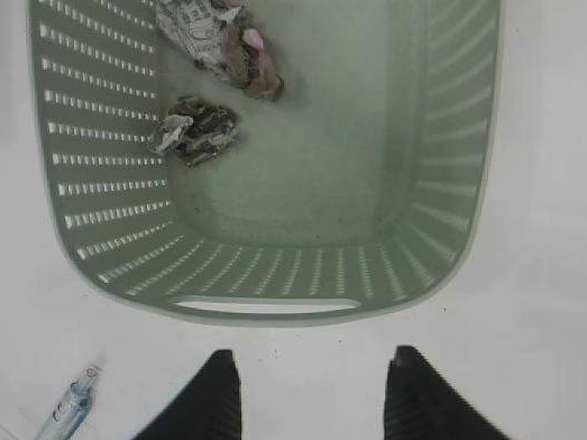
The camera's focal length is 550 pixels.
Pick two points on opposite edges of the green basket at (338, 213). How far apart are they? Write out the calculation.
Actual span ≈ 15.2 cm
Edges: (44, 161), (486, 161)
Apparent span = 486 - 44 = 442 px
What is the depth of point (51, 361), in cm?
30.0
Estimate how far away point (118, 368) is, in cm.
29.7
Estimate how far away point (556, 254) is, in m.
0.271
